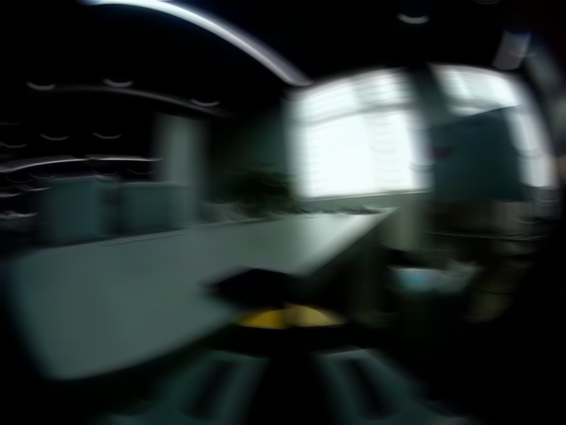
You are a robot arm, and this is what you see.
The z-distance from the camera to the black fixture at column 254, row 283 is 4.9 in.
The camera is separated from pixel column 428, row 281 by 4.0 in.
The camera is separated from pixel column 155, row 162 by 98.4 in.
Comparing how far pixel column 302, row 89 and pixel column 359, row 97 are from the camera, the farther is pixel column 302, row 89.
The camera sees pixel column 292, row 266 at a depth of 6.9 in.
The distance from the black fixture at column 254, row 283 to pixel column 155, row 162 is 134.1 in.
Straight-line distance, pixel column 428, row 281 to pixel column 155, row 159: 139.0 in.
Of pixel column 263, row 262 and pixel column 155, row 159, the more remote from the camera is pixel column 155, row 159.
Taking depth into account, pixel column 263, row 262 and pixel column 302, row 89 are 123.4 in apart.
